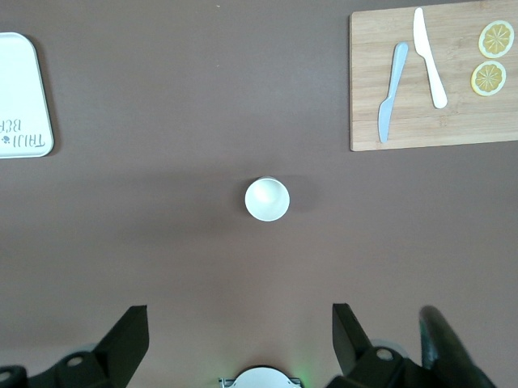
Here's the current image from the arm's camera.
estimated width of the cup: 83 millimetres
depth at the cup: 597 millimetres
